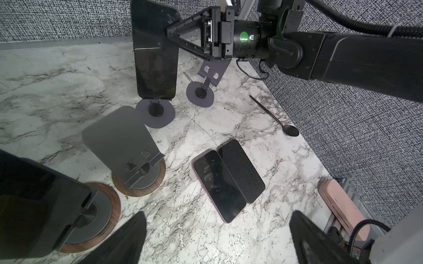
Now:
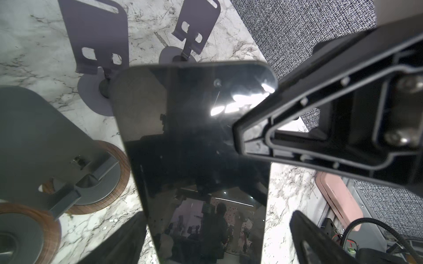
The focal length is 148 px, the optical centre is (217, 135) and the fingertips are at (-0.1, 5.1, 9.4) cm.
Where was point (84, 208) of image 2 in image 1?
[136, 192]
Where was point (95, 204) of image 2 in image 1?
[143, 189]
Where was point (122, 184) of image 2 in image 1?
[160, 177]
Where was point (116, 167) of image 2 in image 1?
[158, 164]
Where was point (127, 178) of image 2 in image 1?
[164, 174]
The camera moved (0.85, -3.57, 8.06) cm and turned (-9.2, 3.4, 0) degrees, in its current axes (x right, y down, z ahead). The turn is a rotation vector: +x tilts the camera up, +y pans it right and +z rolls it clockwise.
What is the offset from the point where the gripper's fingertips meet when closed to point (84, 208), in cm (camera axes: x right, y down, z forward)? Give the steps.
In image 1: (136, 192)
Lens distortion: small
With the camera's turn undone = (136, 192) rotated by (9.2, -3.4, 0) degrees = (128, 168)
Parallax in x = 128 − 84 = 44 px
Pixels from centre = 128 − 217 = -89 px
Depth = (focal length × move right − pixels from centre × move ahead) ÷ parallax = (148 × 0.85 − (-89) × 8.06) ÷ 44 = (125.8 − (-717.34)) ÷ 44 = 843.14 ÷ 44 = 19.2 cm
Right of the camera ≈ -17.4 cm
Down from the camera ≈ 8.9 cm
From the fingertips = (right, down, depth) − fingertips = (-17.4, 8.9, 19.2) − (-0.1, 5.1, 9.4) = (-17.3, 3.8, 9.8) cm
Between the fingers? no
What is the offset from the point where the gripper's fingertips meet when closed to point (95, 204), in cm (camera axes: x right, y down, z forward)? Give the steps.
In image 1: (143, 189)
Lens distortion: small
With the camera's turn undone = (143, 189) rotated by (9.2, -3.4, 0) degrees = (135, 165)
Parallax in x = 135 − 95 = 40 px
Pixels from centre = 135 − 217 = -82 px
Depth = (focal length × move right − pixels from centre × move ahead) ÷ parallax = (148 × 0.85 − (-82) × 8.06) ÷ 40 = (125.8 − (-660.92)) ÷ 40 = 786.72 ÷ 40 = 19.7 cm
Right of the camera ≈ -16.3 cm
Down from the camera ≈ 8.6 cm
From the fingertips = (right, down, depth) − fingertips = (-16.3, 8.6, 19.7) − (-0.1, 5.1, 9.4) = (-16.2, 3.5, 10.3) cm
Between the fingers? no
